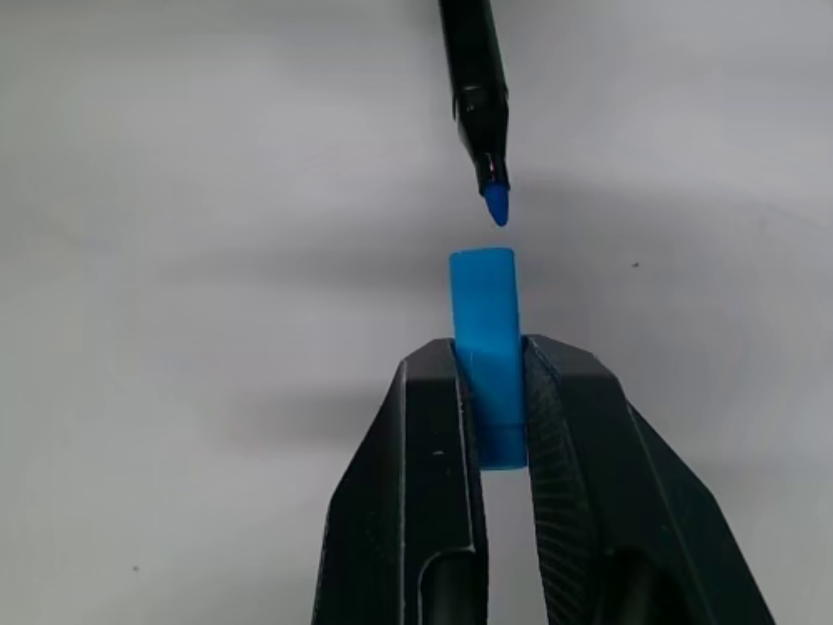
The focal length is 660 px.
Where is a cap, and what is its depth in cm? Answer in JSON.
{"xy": [484, 328], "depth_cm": 9.5}
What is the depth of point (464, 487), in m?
0.065
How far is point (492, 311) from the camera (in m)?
0.095
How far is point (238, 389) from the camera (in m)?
0.167
